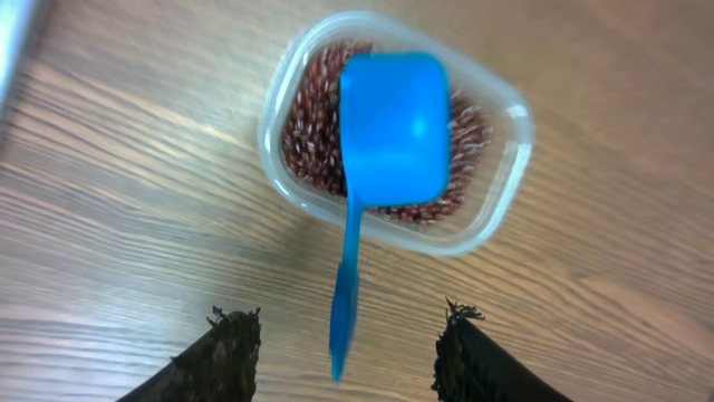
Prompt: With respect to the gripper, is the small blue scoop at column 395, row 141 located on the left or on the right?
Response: The small blue scoop at column 395, row 141? right.

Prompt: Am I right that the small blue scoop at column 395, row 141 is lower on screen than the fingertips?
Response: No.

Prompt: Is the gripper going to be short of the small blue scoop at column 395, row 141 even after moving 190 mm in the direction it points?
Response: no

